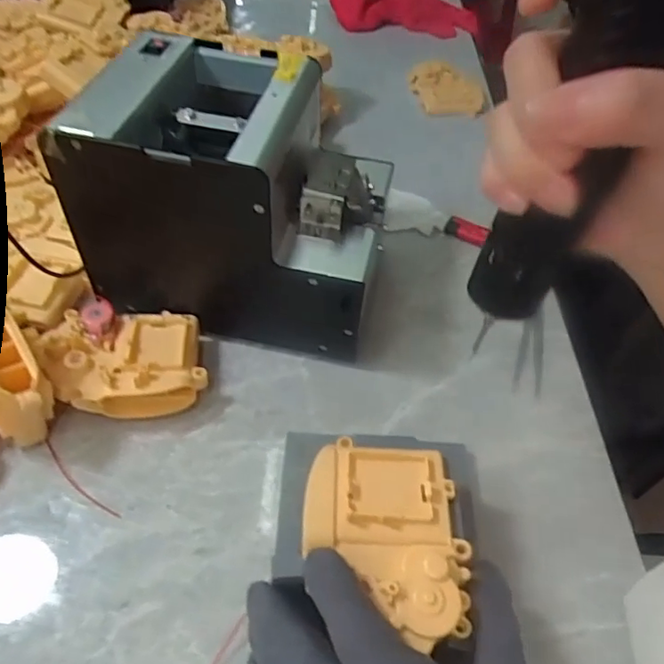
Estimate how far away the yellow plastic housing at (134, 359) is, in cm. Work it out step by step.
Edge pixels: (40, 367), (206, 369)
True size ≈ 10.4 cm
Apparent size = √((206 − 40)² + (369 − 367)²) = 166 px
Focal length ≈ 570 px
Distance = focal length × true size ÷ apparent size = 570 × 10.4 ÷ 166 = 35.7 cm
